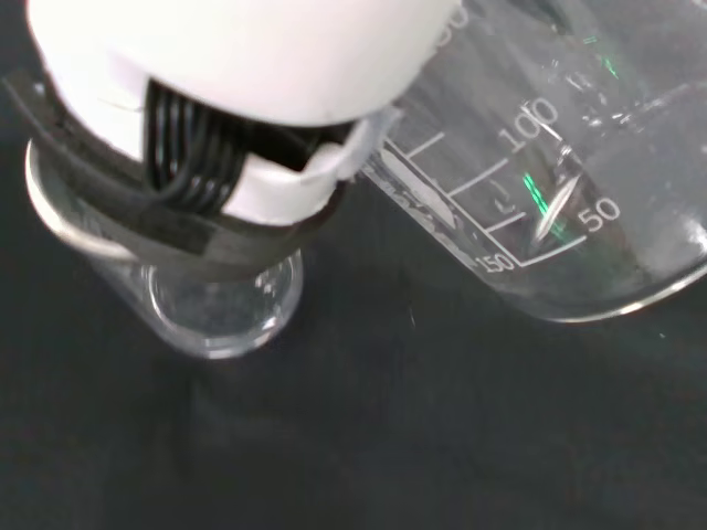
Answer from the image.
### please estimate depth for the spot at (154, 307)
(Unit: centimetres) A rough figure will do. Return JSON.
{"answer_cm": 27}

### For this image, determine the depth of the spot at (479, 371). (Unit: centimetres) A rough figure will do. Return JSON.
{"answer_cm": 26}

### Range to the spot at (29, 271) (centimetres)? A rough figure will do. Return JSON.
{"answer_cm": 28}

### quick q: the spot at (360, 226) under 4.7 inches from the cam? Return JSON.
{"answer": false}

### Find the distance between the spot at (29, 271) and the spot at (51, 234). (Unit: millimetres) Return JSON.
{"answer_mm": 17}

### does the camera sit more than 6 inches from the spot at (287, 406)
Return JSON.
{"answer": true}

